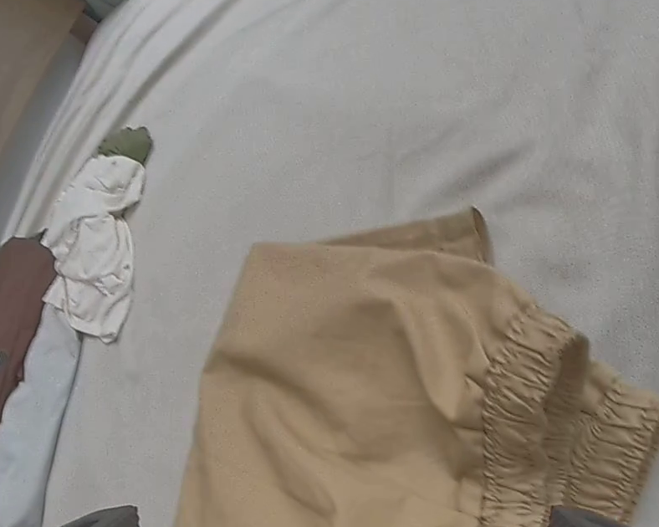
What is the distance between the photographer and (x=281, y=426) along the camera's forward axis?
24.0 cm

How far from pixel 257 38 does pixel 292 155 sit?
0.790 feet

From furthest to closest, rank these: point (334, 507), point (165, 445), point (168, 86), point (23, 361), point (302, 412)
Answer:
point (168, 86) > point (23, 361) > point (165, 445) > point (302, 412) > point (334, 507)

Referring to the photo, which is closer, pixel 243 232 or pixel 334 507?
pixel 334 507

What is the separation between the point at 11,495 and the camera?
1.432 ft

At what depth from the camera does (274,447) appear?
0.763 feet

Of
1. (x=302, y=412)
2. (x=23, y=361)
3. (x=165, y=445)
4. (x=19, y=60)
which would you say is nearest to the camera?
(x=302, y=412)

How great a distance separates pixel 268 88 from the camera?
465 millimetres

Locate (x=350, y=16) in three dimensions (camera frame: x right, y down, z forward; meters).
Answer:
(0.021, -0.265, 0.433)

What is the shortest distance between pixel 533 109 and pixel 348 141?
0.151 meters

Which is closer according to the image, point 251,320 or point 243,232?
point 251,320

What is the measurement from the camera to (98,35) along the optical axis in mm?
1169

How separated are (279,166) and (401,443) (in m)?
0.277

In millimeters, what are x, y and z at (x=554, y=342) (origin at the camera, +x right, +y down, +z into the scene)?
(87, 30, 154)

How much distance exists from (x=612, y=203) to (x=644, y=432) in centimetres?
12.7

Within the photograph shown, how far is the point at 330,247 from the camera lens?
28.7 cm

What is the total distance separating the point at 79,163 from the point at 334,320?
71.2 cm

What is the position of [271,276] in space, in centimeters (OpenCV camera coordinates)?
(-4.1, 0.9, 30.6)

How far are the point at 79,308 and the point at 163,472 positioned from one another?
0.879 ft

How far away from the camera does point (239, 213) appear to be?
1.340ft

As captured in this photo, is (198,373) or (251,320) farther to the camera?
(198,373)

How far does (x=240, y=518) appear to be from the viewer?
218 millimetres

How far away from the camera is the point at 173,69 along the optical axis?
2.136ft
